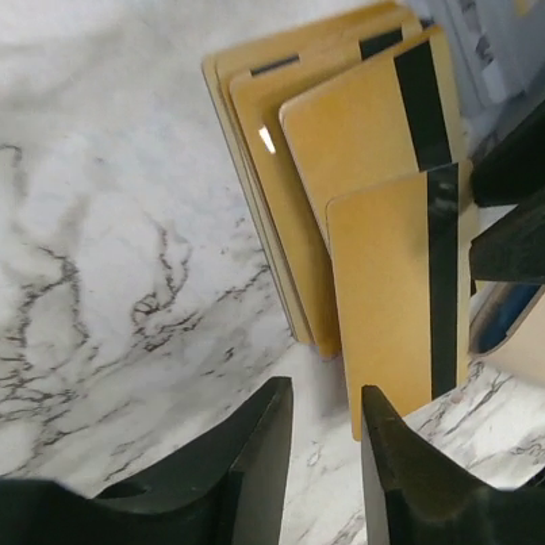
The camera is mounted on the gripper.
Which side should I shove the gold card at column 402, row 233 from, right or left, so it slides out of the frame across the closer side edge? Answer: Left.
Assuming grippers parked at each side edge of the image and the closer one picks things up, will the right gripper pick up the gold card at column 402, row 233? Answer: Yes.
